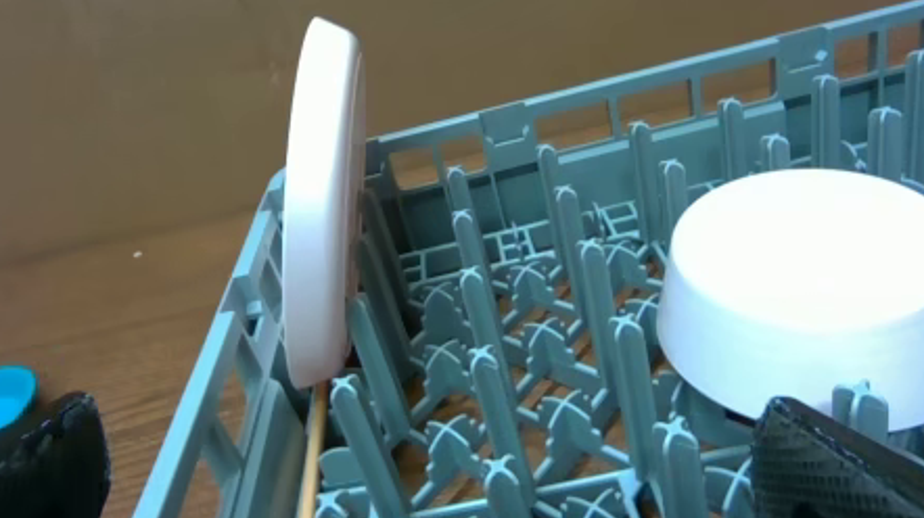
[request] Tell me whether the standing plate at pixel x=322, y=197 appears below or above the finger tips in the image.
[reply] above
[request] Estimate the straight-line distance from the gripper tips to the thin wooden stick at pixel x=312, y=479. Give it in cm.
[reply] about 23.6 cm
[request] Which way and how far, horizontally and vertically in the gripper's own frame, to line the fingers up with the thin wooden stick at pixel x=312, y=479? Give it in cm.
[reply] 5.2 cm left, then 17.6 cm down
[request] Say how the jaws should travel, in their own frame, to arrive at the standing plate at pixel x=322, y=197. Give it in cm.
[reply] 4.1 cm left, then 4.2 cm down, then 16.4 cm forward
